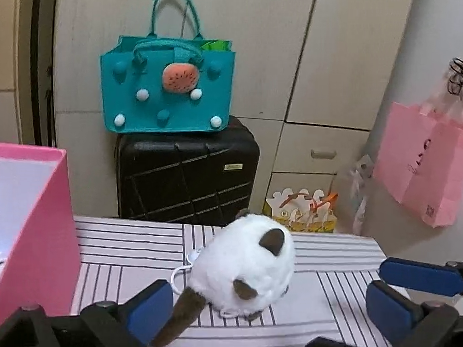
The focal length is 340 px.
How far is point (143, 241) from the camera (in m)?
0.311
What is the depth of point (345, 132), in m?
1.171
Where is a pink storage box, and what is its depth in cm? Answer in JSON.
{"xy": [5, 197], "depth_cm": 21.3}
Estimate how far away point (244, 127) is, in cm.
90.6
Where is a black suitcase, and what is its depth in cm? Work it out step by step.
Location: (171, 177)
Edge pixels: (117, 177), (255, 169)
Span in pixels = √((255 − 117)² + (177 − 169)²) = 138 px
True span ≈ 35.1 cm
Distance = focal length × true span / span in pixels = 340 × 35.1 / 138 = 86.5 cm
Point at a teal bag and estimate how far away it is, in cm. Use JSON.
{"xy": [159, 83], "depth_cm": 69.8}
